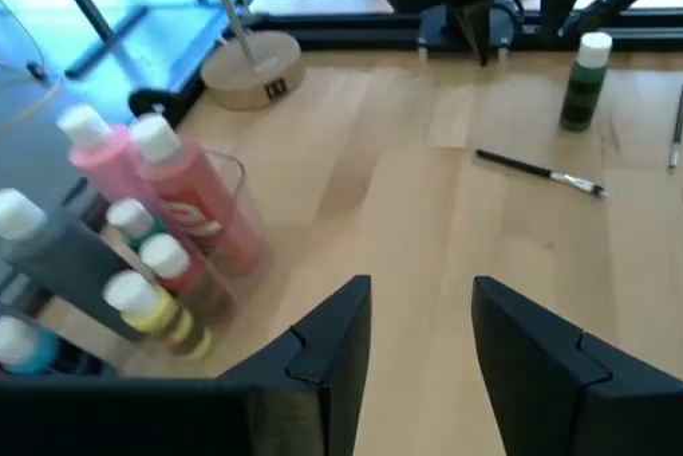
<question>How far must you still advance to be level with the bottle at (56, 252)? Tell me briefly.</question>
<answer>Close to 0.170 metres.</answer>
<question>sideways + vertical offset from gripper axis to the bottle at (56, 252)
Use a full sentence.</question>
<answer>It's 0.232 metres to the left and 0.066 metres down in the gripper's frame.</answer>
